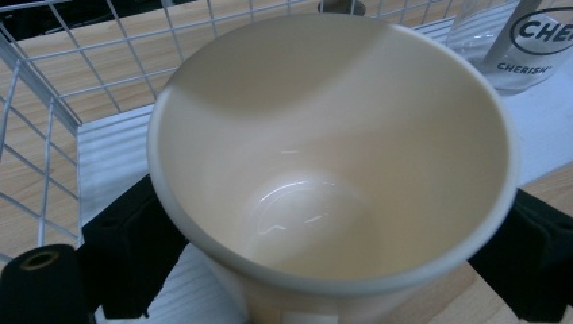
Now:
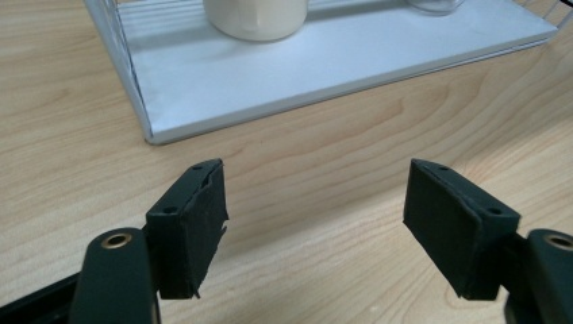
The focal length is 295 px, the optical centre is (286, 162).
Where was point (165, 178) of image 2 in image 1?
out of view
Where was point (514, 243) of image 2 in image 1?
on the gripper
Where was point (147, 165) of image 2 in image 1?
out of view
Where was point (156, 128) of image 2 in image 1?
out of view
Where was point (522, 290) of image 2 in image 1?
on the gripper
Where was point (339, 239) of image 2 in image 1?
out of view
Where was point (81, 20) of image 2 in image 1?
[39, 147]
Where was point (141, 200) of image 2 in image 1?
out of view
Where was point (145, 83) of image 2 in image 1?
hidden
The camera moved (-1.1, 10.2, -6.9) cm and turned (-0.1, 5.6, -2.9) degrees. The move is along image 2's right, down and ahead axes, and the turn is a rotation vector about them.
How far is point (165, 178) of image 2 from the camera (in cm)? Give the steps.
Match in image 1: out of view, so can't triangulate
Estimated depth ~ 17.2 cm
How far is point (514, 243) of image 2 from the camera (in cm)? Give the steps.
Match in image 1: it moves with the camera, so can't triangulate
Estimated depth ~ 6.6 cm
